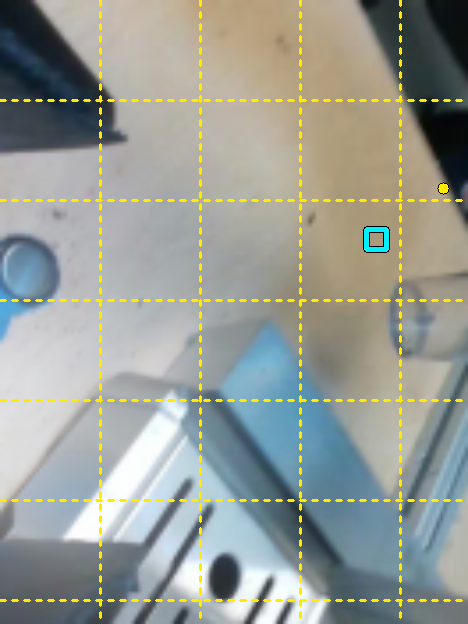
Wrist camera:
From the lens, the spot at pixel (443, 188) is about 0.592 m away.
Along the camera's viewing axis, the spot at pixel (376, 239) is 0.519 m out.
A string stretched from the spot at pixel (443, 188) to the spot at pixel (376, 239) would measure 0.108 m.
